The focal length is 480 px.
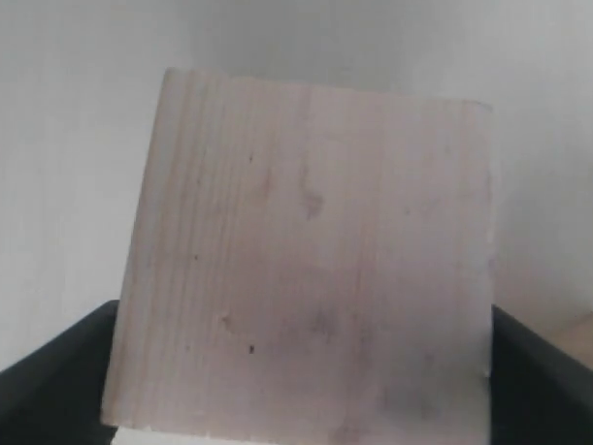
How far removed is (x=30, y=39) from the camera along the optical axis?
0.20m

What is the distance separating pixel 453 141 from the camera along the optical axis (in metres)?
0.10

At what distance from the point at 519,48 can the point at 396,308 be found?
15.3 cm

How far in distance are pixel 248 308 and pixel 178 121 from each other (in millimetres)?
40

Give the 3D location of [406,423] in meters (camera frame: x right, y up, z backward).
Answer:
(0.020, -0.036, -0.089)

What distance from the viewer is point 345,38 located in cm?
19.6

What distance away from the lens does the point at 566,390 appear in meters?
0.08

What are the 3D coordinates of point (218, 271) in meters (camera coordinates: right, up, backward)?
(-0.015, -0.009, -0.092)

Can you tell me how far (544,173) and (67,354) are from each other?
174 mm

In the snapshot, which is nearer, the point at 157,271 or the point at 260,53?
the point at 157,271

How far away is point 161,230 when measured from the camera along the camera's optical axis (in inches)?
3.66

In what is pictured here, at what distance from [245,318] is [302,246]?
17 millimetres

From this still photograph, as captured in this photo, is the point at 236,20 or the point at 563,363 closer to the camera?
the point at 563,363

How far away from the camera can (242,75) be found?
0.19 metres

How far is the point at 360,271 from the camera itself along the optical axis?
0.09m

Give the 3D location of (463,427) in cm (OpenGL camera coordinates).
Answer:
(3.0, -3.7, -8.9)

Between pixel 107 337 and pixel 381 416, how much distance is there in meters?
0.05

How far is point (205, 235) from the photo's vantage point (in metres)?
0.09

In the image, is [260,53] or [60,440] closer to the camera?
[60,440]

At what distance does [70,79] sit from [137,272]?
5.39 inches

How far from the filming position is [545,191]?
0.605ft
